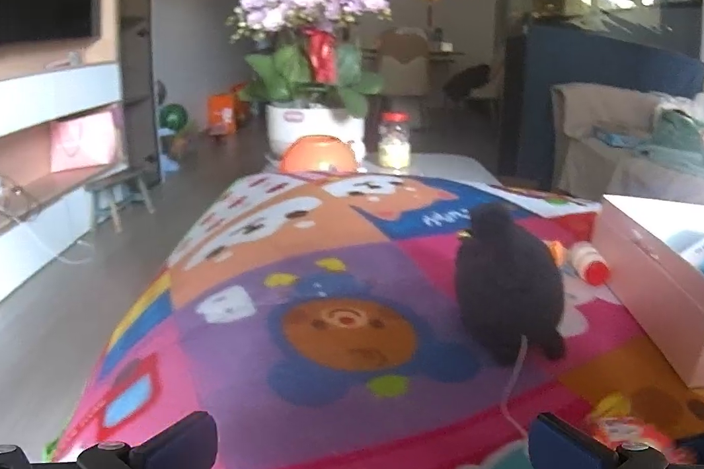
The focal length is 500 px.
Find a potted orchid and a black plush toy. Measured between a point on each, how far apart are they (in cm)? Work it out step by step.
Potted orchid: pixel (313, 59), depth: about 110.7 cm
Black plush toy: pixel (508, 287), depth: about 26.9 cm
Gap in the image plane: about 61.4 cm
Depth gap = 110.7 - 26.9 = 83.8 cm
Total distance = sqrt(gap in the image plane^2 + depth gap^2) = sqrt(61.4^2 + 83.8^2) = 103.9 cm
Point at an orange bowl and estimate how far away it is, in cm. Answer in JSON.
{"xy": [320, 155], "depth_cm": 89.2}
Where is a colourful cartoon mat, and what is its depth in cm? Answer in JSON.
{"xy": [343, 284], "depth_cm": 35.6}
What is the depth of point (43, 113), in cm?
155.2
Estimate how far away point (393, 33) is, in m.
3.489
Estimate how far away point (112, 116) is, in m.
1.973
